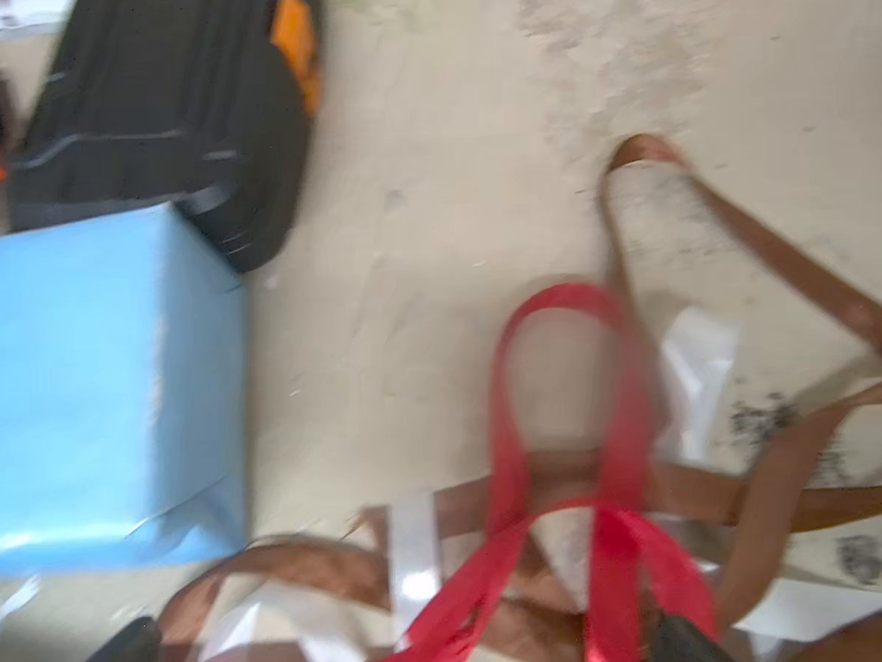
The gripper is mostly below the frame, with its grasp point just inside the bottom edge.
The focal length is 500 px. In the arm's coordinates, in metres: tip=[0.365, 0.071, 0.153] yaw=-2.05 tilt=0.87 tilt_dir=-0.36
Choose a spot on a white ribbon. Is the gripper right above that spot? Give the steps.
White ribbon: pixel (416, 557)
Going straight down, the gripper lands at: (449, 611)
Error right in the picture ≈ -0.016 m
Error up in the picture ≈ 0.020 m
Picture right, in the arm's axes = (cos(yaw), sin(yaw)) = (cos(-2.05), sin(-2.05)) = (-0.461, -0.887)
Picture up, in the arm's axes = (-sin(yaw), cos(yaw)) = (0.887, -0.461)
Move = error right × picture right + error up × picture up = -0.016 × (-0.461, -0.887) + 0.020 × (0.887, -0.461) = (0.025, 0.005) m
New position = tip + move = (0.365, 0.071) + (0.025, 0.005) = (0.390, 0.076) m
Distance to move = √(0.025² + 0.005²) = 0.025 m
Lined up (within 0.02 m)? 0.025 ≥ 0.02, so no
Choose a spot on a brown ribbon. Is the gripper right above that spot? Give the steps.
Brown ribbon: pixel (851, 497)
Going straight down, the gripper lands at: (449, 611)
Error right in the picture ≈ 0.172 m
Error up in the picture ≈ 0.042 m
Picture right, in the arm's axes = (cos(yaw), sin(yaw)) = (cos(-2.05), sin(-2.05)) = (-0.461, -0.887)
Picture up, in the arm's axes = (-sin(yaw), cos(yaw)) = (0.887, -0.461)
Move = error right × picture right + error up × picture up = 0.172 × (-0.461, -0.887) + 0.042 × (0.887, -0.461) = (-0.042, -0.172) m
New position = tip + move = (0.365, 0.071) + (-0.042, -0.172) = (0.323, -0.101) m
Distance to move = √((-0.042)² + (-0.172)²) = 0.177 m
Lined up (within 0.02 m)? 0.177 ≥ 0.02, so no
